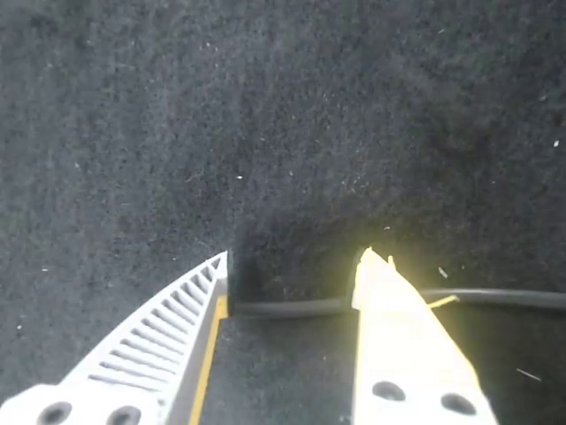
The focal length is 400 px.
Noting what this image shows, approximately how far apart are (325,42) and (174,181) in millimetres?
63

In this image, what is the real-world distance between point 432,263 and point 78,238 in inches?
4.41

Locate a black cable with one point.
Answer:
(293, 305)

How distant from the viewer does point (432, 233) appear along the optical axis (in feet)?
0.40

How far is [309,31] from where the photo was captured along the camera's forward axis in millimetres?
121

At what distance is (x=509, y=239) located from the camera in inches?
4.66

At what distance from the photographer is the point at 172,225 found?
0.13 metres

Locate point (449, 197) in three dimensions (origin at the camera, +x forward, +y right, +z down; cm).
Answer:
(11.9, 5.2, -0.3)

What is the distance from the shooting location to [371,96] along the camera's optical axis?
0.395 feet

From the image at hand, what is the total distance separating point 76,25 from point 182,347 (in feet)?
0.35

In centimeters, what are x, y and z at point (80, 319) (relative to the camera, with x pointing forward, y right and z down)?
(13.4, -6.3, 3.7)

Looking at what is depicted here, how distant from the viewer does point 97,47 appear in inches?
5.04

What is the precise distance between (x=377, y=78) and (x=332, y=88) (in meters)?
0.01

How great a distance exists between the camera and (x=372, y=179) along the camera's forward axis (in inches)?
4.79

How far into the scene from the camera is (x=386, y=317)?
0.09 m
